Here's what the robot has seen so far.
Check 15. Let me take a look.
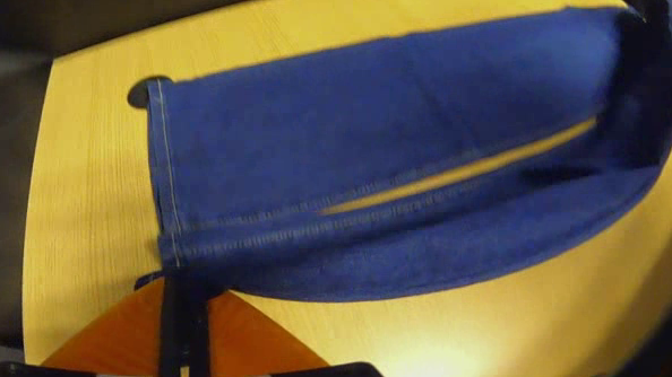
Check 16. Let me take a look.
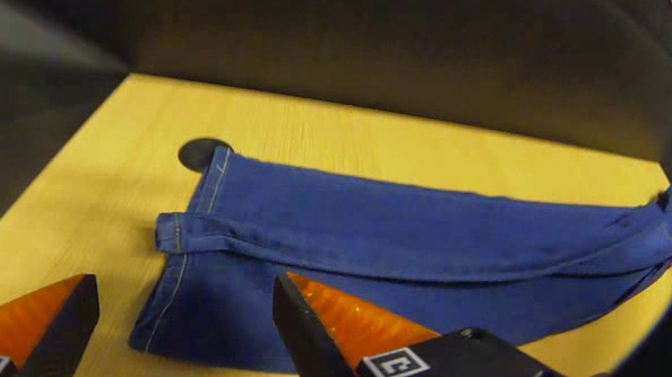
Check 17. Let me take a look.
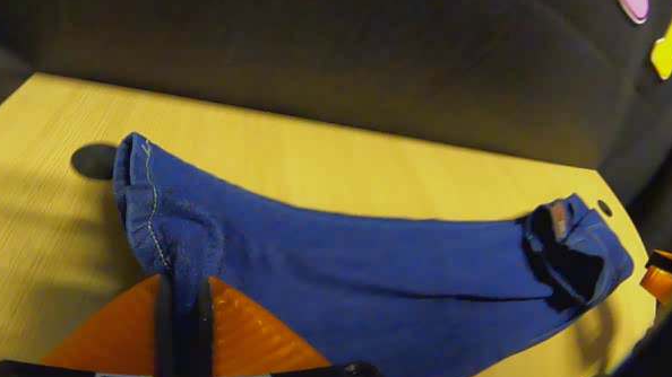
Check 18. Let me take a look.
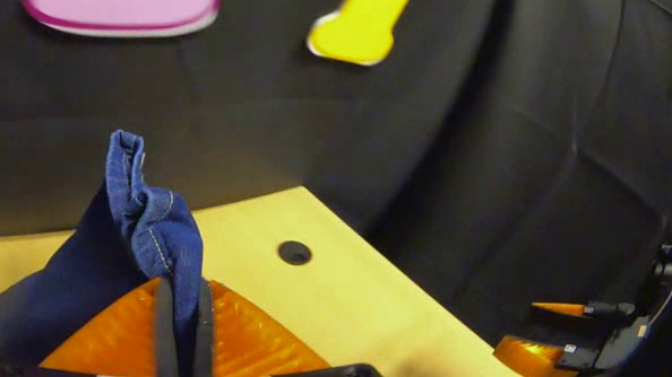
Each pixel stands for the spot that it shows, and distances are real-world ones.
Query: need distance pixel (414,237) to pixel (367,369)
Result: 605 millimetres
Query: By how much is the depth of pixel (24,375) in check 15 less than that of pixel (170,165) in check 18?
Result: 291 millimetres
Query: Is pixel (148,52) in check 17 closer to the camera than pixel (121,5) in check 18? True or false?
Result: false
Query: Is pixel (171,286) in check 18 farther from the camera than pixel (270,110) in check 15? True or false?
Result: false
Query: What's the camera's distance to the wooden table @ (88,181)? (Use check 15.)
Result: 336 millimetres
